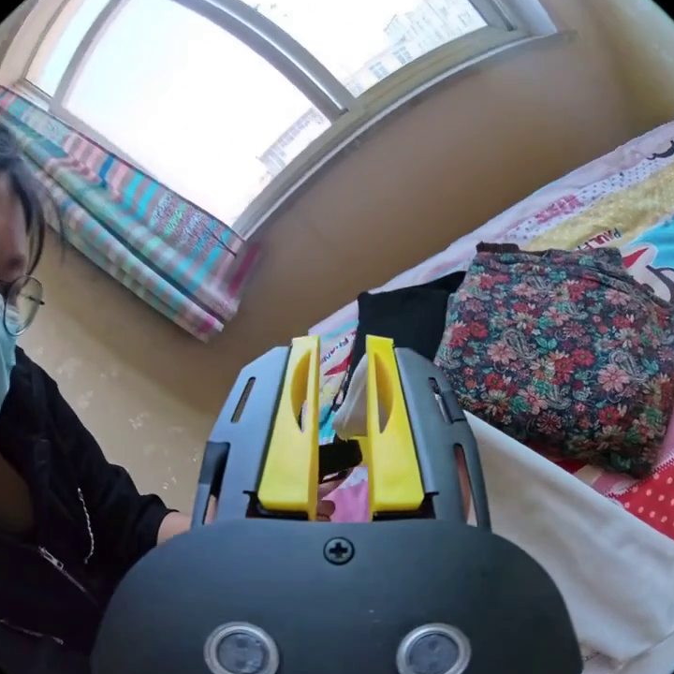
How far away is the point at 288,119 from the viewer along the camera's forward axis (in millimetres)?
696

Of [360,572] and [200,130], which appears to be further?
[200,130]

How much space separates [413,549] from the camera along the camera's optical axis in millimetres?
41

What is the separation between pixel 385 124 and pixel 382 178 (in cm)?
16.7

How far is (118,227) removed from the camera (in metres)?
0.672

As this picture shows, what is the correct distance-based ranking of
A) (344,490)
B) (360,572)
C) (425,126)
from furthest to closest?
(425,126) → (344,490) → (360,572)

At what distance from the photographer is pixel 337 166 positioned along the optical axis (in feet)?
2.340

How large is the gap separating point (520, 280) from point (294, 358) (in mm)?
190

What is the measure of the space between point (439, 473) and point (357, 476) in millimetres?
232

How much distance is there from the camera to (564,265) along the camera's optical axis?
0.158 metres

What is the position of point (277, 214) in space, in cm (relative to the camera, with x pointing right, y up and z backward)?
(-19.8, 40.8, -81.4)

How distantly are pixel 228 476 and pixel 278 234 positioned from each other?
896 millimetres

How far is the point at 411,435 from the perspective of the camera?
2.86 inches

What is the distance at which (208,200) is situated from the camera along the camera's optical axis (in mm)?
844

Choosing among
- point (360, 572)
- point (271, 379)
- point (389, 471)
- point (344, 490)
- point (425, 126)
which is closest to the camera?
point (360, 572)

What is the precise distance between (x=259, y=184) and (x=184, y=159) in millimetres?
321

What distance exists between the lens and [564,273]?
0.155 metres

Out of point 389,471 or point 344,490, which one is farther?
point 344,490

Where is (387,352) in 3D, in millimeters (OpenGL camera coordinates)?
(20, -6, -104)

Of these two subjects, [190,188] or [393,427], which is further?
[190,188]

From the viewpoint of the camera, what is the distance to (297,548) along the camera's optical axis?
1.66 inches

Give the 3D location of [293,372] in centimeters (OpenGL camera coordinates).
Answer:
(-1.6, -1.3, -9.4)
